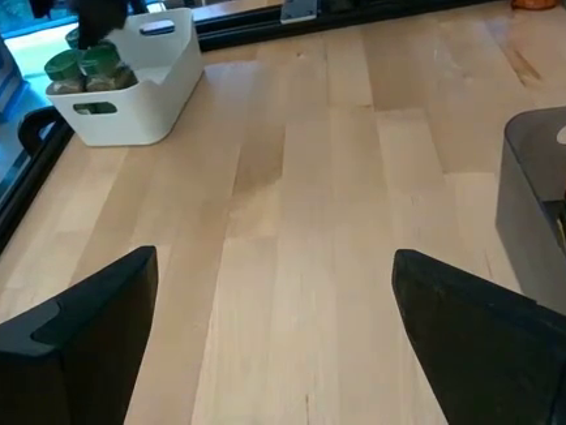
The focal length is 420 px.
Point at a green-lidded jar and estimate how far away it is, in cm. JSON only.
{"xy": [61, 68], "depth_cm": 46.0}
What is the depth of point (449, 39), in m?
0.50
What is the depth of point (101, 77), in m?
0.45
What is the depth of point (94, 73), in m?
0.45
